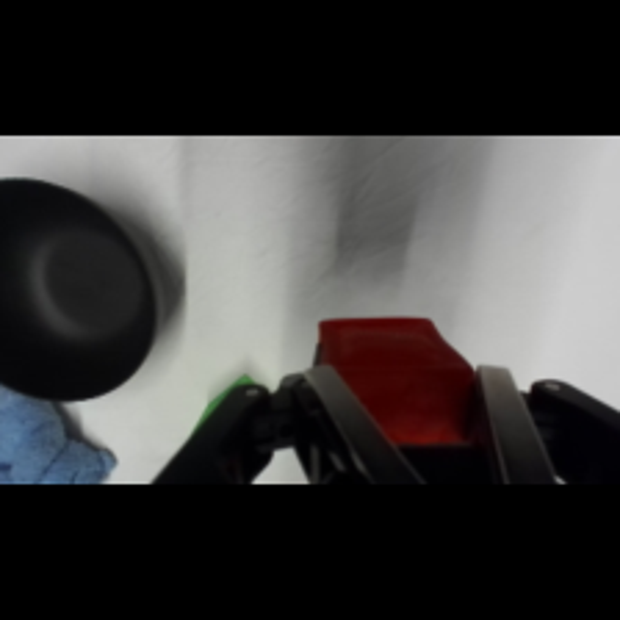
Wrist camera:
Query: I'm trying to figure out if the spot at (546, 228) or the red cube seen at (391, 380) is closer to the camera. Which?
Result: red cube seen at (391, 380)
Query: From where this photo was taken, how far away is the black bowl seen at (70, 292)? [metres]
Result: 0.309
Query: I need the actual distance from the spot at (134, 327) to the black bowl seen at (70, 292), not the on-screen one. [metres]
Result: 0.066
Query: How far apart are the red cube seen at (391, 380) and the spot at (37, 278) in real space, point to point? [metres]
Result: 0.338
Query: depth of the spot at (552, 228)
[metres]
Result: 0.290
